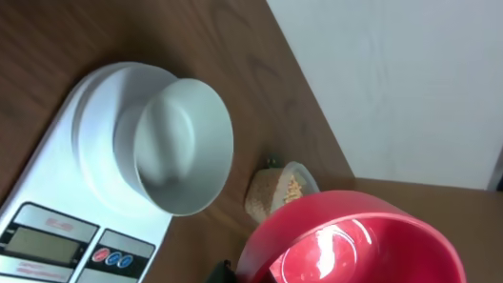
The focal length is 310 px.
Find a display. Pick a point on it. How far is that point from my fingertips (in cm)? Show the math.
Where the fingertips would meet: pixel (239, 281), depth ≈ 9.5 cm
Display: pixel (33, 243), depth ≈ 23.6 cm
Forward = object depth - fingertip depth = 23.6 - 9.5 = 14.1 cm
Right of the fingertips ≈ -16.0 cm
Down from the fingertips ≈ 2.1 cm
Total distance = sqrt(forward^2 + right^2 + down^2) = sqrt(14.1^2 + (-16.0)^2 + 2.1^2) = 21.4 cm
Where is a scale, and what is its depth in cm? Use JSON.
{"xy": [71, 241], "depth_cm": 25.9}
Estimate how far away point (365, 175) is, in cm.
98.5
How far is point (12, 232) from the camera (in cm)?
22.2
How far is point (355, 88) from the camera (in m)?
0.616
